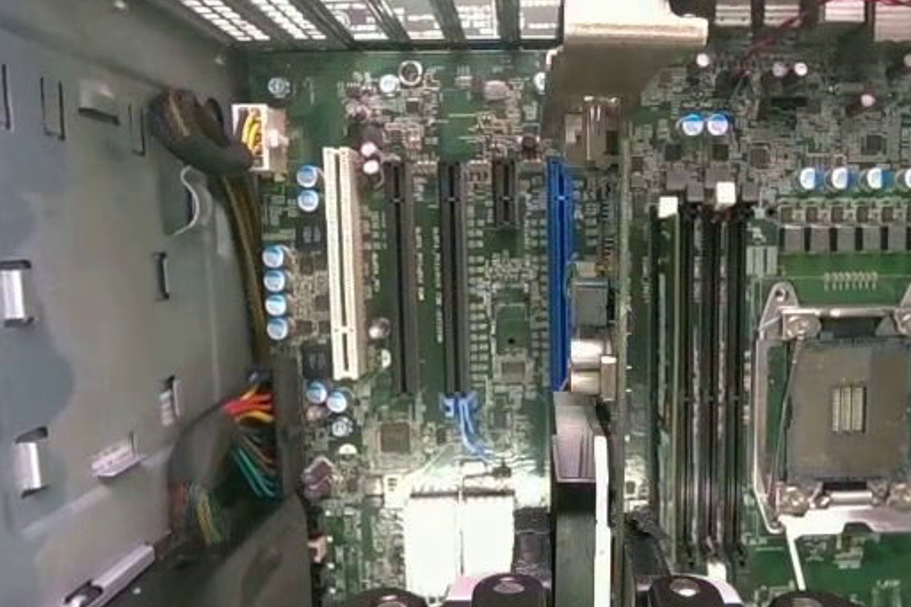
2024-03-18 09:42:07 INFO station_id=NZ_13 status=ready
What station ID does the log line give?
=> The log line gives the station ID as NZ_13.
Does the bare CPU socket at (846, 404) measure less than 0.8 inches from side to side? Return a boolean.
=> false
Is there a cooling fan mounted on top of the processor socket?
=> No, the processor socket has no fan on it.
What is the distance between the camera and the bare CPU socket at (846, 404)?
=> About 11.1 inches from the camera.
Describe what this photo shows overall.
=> The photo looks into an open computer case with a green circuit board fitted inside. There are several expansion slots, memory slots and an empty processor socket, with bundles of cables near the grey metal panel on the left. Parts of the gripper show along the bottom edge.
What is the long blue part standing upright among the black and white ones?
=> An expansion card slot
